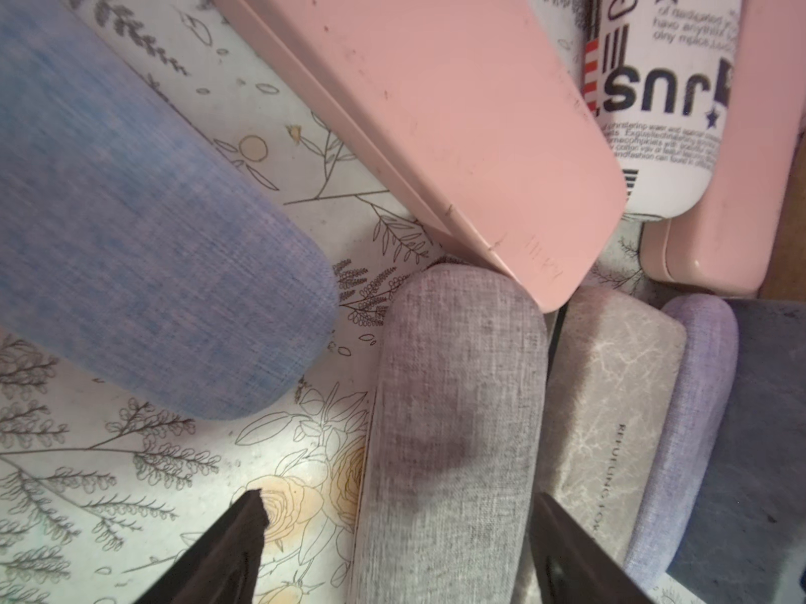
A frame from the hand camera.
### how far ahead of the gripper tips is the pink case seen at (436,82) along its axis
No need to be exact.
approximately 6 cm

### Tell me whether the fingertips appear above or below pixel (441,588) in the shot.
above

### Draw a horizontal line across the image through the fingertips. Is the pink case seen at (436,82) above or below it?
above

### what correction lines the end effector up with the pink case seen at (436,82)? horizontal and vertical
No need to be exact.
1 cm to the right, then 10 cm up

